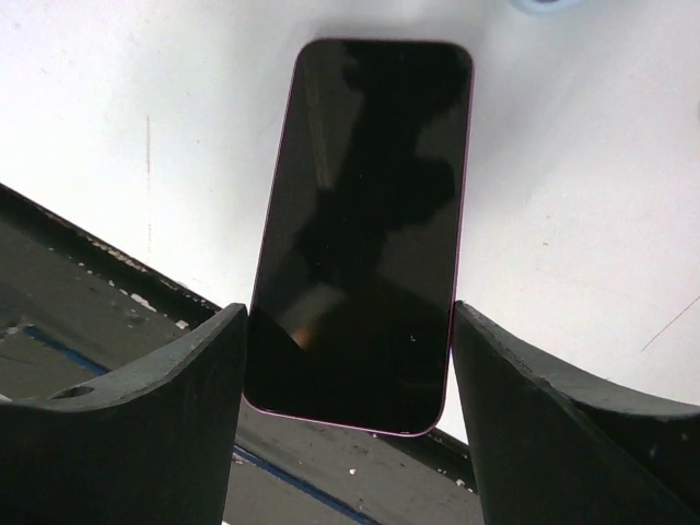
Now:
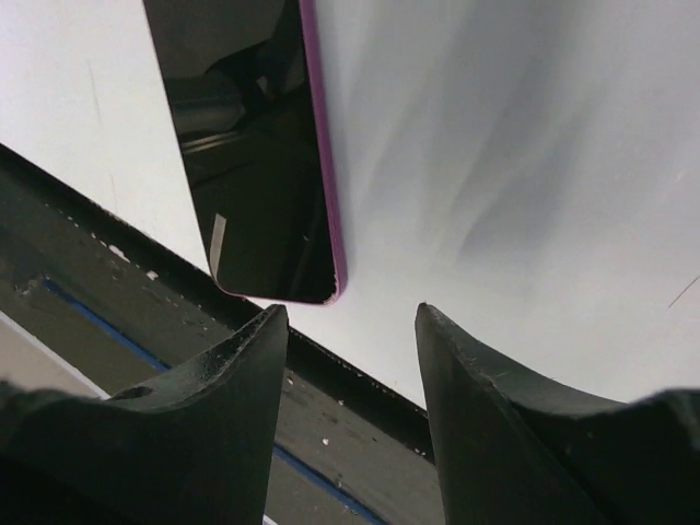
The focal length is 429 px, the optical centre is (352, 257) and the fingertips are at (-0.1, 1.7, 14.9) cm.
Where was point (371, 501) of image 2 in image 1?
[389, 519]
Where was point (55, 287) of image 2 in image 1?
[41, 334]
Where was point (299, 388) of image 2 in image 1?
[334, 426]
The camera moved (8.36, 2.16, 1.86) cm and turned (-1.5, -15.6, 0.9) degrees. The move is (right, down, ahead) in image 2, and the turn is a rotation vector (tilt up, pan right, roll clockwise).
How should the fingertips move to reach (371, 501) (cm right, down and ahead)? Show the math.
Match in image 1: (389, 519)
Lens distortion: small
With the camera's turn undone = (389, 519) rotated by (1.5, 15.6, -0.9) degrees = (515, 518)
Disparity in x = 515 − 371 = 144 px
Pixels from centre = 515 − 352 = 163 px
Depth = (focal length × move right − pixels from centre × move ahead) ÷ disparity = (429 × 8.36 − 163 × 1.86) ÷ 144 = (3586.44 − 303.18) ÷ 144 = 3283.26 ÷ 144 = 22.8 cm
Right of the camera ≈ 1.1 cm
Down from the camera ≈ 13.3 cm
From the fingertips = (right, down, depth) − fingertips = (1.1, 13.3, 22.8) − (-0.1, 1.7, 14.9) = (1.2, 11.6, 7.9) cm
Between the fingers? no
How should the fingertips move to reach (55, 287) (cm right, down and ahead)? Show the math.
Match in image 1: (41, 334)
Lens distortion: small
With the camera's turn undone = (41, 334) rotated by (1.5, 15.6, -0.9) degrees = (195, 316)
Disparity in x = 195 − 55 = 140 px
Pixels from centre = 195 − 352 = -157 px
Depth = (focal length × move right − pixels from centre × move ahead) ÷ disparity = (429 × 8.36 − (-157) × 1.86) ÷ 140 = (3586.44 − (-292.02)) ÷ 140 = 3878.46 ÷ 140 = 27.7 cm
Right of the camera ≈ -19.4 cm
Down from the camera ≈ 2.0 cm
From the fingertips = (right, down, depth) − fingertips = (-19.4, 2.0, 27.7) − (-0.1, 1.7, 14.9) = (-19.3, 0.3, 12.8) cm
Between the fingers? no
